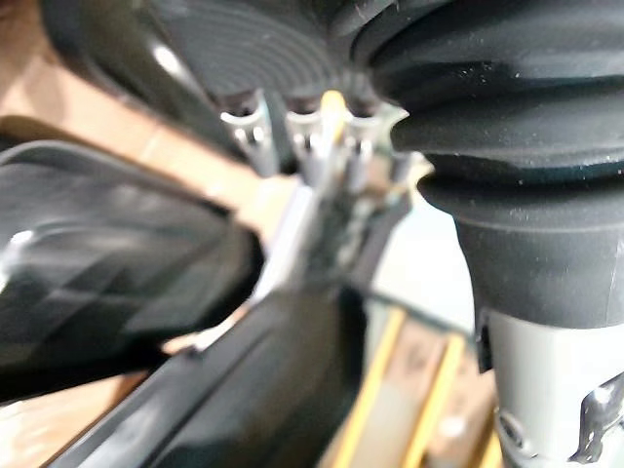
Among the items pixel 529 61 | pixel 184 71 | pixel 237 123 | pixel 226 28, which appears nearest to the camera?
pixel 529 61

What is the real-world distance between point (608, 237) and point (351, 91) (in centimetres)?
7.8

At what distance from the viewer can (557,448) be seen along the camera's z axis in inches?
2.64

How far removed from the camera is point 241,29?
0.067 m

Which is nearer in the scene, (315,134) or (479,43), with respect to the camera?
(479,43)

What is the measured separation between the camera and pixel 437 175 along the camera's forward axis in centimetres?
7.2

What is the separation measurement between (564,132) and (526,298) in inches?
1.40

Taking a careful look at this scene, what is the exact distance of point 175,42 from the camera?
7.2cm

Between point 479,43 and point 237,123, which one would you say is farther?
point 237,123

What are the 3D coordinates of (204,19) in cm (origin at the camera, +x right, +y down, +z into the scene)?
(-2.6, -4.9, 6.5)

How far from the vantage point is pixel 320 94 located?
0.321 ft

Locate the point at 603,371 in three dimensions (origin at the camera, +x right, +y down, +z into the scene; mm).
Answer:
(59, 27, 61)

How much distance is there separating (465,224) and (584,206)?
0.072 ft

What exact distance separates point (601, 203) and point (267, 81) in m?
0.083

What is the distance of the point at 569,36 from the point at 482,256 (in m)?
0.043

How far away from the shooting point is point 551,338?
0.063 meters

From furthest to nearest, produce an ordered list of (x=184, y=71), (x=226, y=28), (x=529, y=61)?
(x=184, y=71), (x=226, y=28), (x=529, y=61)

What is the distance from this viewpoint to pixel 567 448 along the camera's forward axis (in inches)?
2.61

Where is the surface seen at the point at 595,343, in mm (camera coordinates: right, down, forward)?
(56, 21, 61)

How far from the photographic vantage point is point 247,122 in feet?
0.417

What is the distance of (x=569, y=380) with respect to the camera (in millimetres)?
63

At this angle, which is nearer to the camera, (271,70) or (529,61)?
(529,61)

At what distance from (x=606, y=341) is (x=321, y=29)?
0.290 feet
